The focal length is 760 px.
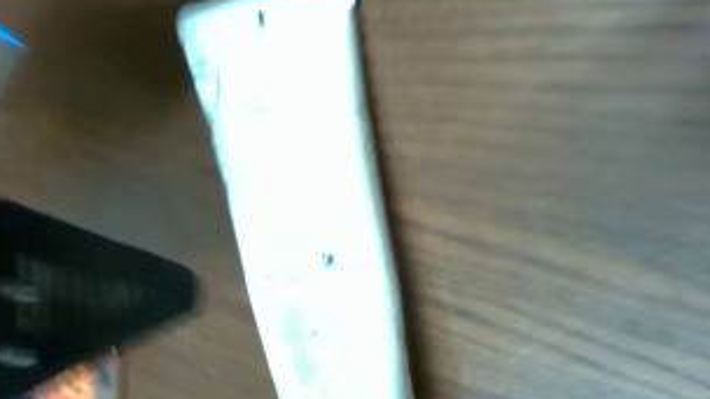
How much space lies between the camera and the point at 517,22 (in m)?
0.246

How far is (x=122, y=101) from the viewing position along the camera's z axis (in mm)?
365

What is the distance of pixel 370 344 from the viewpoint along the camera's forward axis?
290 millimetres

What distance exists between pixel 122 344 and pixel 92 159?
15.1 cm

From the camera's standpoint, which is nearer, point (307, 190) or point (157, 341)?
point (307, 190)

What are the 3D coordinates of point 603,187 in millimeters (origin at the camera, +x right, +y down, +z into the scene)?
(82, -4, 247)

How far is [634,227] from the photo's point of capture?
24.5 cm

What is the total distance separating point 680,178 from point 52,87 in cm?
30.7

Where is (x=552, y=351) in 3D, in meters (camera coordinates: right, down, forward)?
(0.072, 0.055, 0.276)

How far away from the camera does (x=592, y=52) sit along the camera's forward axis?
236 mm

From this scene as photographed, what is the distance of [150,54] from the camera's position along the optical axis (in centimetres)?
34.6

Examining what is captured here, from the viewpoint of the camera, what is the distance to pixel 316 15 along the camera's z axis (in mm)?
269

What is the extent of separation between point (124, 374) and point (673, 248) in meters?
0.311

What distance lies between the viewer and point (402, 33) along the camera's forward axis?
27.1cm

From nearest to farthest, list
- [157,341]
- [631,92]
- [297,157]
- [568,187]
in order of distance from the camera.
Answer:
[631,92]
[568,187]
[297,157]
[157,341]

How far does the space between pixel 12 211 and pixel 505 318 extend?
0.570ft

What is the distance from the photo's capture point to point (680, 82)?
0.733 ft

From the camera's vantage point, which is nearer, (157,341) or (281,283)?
(281,283)

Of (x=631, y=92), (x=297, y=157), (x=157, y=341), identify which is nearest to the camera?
(x=631, y=92)

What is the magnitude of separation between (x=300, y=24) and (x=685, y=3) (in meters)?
0.127

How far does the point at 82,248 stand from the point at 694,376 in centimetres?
20.8

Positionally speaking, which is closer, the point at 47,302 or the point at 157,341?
the point at 47,302

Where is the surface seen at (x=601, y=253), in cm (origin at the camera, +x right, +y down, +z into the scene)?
(8.3, 1.8, 25.4)
